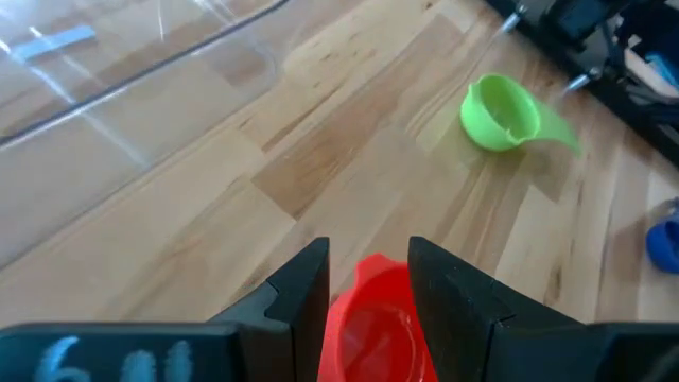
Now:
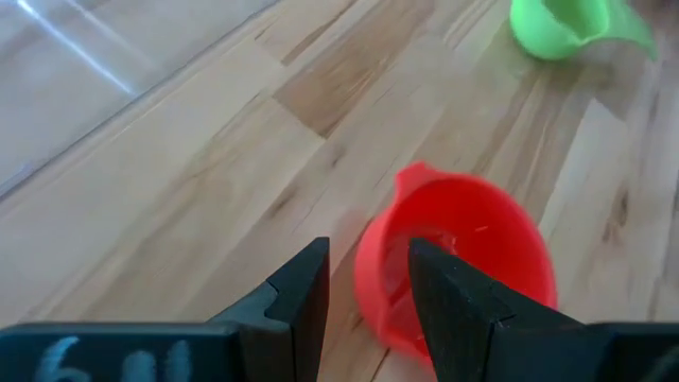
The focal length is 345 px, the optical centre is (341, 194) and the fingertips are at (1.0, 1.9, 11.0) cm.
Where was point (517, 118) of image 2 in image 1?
[466, 201]
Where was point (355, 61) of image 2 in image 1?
[327, 149]
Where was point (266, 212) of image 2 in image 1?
[240, 289]
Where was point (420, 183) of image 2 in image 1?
[376, 272]
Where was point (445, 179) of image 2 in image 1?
[397, 268]
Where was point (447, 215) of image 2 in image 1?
[400, 296]
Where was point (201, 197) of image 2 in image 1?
[181, 274]
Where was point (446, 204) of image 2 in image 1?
[399, 287]
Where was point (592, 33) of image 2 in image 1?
[526, 134]
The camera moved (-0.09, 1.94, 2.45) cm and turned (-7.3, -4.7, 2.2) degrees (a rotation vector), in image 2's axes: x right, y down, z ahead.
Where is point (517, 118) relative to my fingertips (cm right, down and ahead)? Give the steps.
In image 1: (466, 201)
Lens distortion: small
With the camera's turn undone = (466, 201) rotated by (7.3, 4.7, -2.2) degrees = (499, 151)
Shift in y = 151 - 118 = 33 px
Pixels from centre = 151 - 194 = -43 px
Depth = (focal length * move down - pixels from centre * move ahead) / shift = (345 * 1.94 - (-43) * 2.45) / 33 = (669.3 - (-105.35)) / 33 = 774.65 / 33 = 23.5 cm
Right of the camera = (x - centre x) * depth / focal length = (517 - 341) * 23.5 / 345 = 12.0 cm
Down from the camera = (y - centre y) * depth / focal length = (118 - 194) * 23.5 / 345 = -5.2 cm
From the fingertips = (right, down, depth) - fingertips = (12.0, -5.2, 23.5) - (1.0, 1.9, 11.0) = (11.0, -7.1, 12.5) cm
Is that point where the fingertips would close? no
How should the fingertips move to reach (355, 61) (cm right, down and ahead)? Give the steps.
In image 1: (327, 149)
Lens distortion: small
With the camera's turn undone = (327, 149) rotated by (7.3, 4.7, -2.2) degrees = (353, 103)
Shift in y = 103 - 61 = 42 px
Pixels from centre = 103 - 194 = -91 px
Depth = (focal length * move down - pixels from centre * move ahead) / shift = (345 * 1.94 - (-91) * 2.45) / 42 = (669.3 - (-222.95)) / 42 = 892.25 / 42 = 21.2 cm
Right of the camera = (x - centre x) * depth / focal length = (355 - 341) * 21.2 / 345 = 0.9 cm
Down from the camera = (y - centre y) * depth / focal length = (61 - 194) * 21.2 / 345 = -8.2 cm
From the fingertips = (right, down, depth) - fingertips = (0.9, -8.2, 21.2) - (1.0, 1.9, 11.0) = (-0.1, -10.1, 10.2) cm
Is that point where the fingertips would close? no
